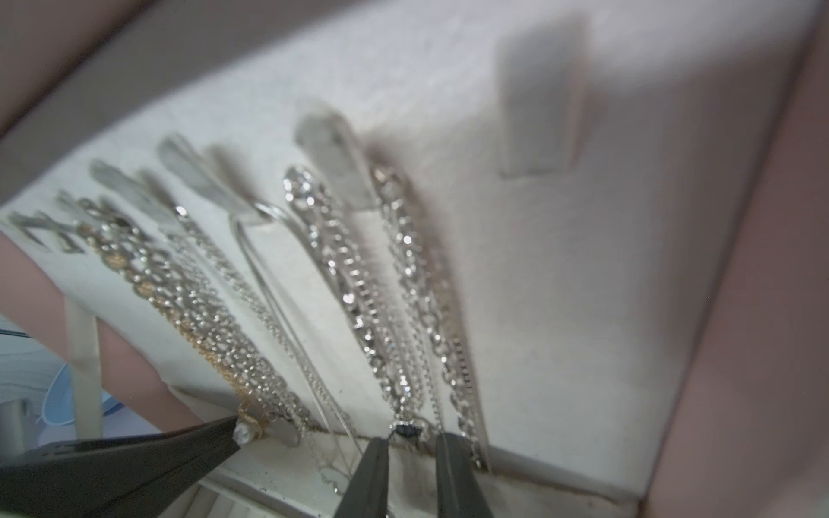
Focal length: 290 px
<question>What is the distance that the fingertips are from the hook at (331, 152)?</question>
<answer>approximately 3.3 in</answer>
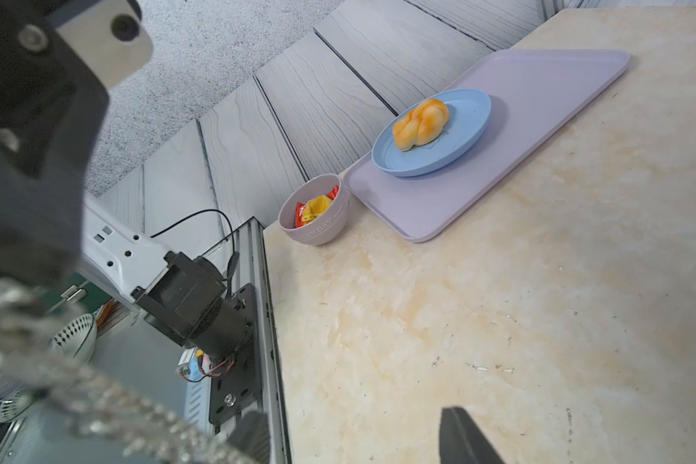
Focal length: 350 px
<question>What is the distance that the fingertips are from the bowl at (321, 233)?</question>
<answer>approximately 16.4 in</answer>
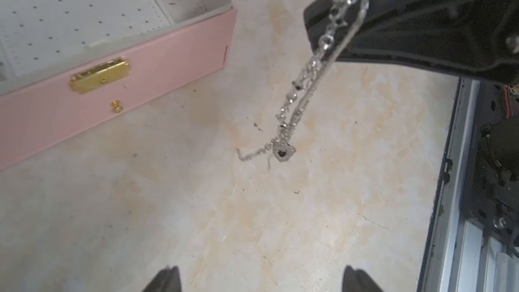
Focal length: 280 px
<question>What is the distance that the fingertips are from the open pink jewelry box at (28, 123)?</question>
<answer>approximately 6.9 in</answer>
